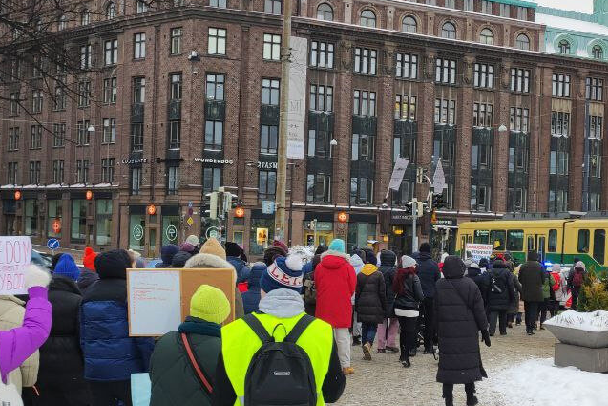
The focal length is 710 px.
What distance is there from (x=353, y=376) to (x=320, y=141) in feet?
134

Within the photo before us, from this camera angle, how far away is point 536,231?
34.1 m

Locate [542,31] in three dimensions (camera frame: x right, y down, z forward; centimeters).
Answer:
(1937, -1392, 5890)

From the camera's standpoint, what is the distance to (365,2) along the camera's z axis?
53.2 meters

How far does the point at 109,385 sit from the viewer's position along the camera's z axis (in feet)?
18.0

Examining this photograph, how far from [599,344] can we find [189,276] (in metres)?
7.97

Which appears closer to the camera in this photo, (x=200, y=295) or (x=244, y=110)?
(x=200, y=295)

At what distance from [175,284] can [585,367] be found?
810 cm

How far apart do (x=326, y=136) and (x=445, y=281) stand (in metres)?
43.0

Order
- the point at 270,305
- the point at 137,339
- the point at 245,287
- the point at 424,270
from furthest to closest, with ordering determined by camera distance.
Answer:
the point at 424,270 > the point at 245,287 > the point at 137,339 > the point at 270,305

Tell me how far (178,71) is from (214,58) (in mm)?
2598

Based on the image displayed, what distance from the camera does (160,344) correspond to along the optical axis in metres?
4.14

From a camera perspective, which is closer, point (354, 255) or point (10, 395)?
point (10, 395)

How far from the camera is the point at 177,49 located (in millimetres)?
49826

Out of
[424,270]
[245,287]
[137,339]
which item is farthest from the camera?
[424,270]

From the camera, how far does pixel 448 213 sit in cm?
5483

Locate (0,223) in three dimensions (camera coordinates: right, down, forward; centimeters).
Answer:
(-2582, 171, 5975)

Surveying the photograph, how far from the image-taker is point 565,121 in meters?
59.9

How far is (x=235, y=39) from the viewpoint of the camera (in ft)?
163

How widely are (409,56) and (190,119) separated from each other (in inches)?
702

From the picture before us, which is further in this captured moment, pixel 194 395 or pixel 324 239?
pixel 324 239

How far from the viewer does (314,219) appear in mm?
50471

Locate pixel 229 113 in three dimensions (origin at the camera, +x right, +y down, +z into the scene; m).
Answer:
(-5.16, -6.18, 49.32)
